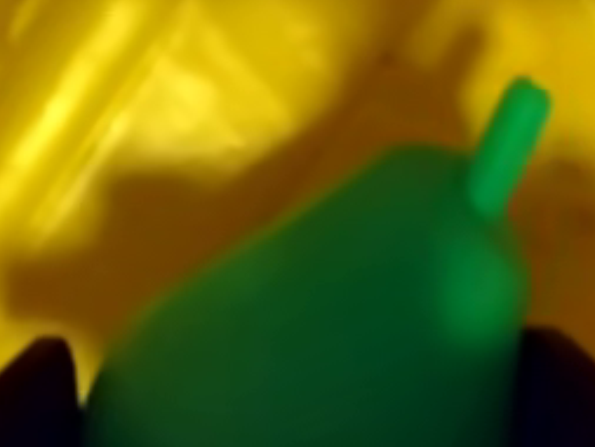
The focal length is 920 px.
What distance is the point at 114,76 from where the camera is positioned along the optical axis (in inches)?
7.60

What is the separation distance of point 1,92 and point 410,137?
0.089m

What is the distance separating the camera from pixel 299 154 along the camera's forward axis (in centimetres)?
19.9

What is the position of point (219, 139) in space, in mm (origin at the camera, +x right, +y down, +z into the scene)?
(-17, -18, 198)

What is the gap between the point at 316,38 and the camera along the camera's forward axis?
19.6 centimetres

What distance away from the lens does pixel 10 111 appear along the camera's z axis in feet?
0.616

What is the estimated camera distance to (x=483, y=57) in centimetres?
19.8

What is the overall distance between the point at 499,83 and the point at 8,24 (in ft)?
0.348

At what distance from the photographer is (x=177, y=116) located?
197mm

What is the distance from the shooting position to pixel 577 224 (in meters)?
0.200

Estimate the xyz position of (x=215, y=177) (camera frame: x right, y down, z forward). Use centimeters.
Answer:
(-1.8, -1.0, 19.9)

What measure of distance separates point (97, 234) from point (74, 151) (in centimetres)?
1.9

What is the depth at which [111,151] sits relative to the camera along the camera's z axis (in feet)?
0.647

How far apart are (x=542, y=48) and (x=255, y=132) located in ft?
0.219

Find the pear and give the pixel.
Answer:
(313, 387)
